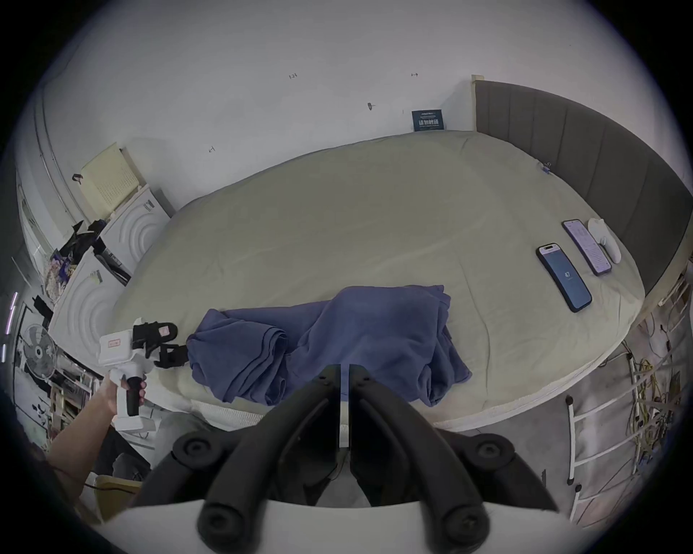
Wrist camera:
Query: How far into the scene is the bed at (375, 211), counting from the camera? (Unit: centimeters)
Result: The bed at (375, 211) sits about 46 centimeters away.
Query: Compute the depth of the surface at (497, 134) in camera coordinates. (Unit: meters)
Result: Depth: 0.60 meters.
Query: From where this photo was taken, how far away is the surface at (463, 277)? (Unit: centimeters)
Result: It's 30 centimeters away.
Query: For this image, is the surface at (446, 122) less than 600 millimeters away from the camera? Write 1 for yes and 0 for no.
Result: 0
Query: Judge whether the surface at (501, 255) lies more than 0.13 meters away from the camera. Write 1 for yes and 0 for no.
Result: 1
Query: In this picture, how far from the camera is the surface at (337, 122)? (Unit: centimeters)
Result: 89 centimeters from the camera.
